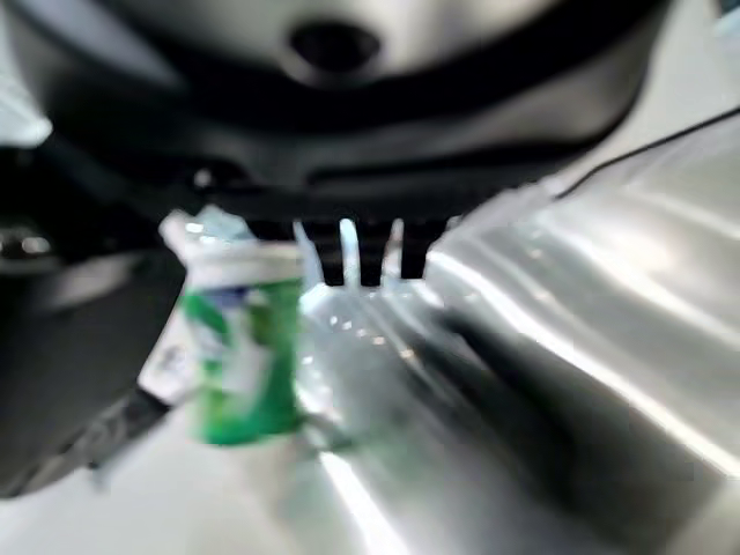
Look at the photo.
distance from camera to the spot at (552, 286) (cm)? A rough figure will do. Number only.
14
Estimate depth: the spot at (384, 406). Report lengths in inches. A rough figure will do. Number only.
6
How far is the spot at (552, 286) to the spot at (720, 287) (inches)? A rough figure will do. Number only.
2
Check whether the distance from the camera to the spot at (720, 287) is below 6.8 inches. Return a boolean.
True
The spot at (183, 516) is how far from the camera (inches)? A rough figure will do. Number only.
7
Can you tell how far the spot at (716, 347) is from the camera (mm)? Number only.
101
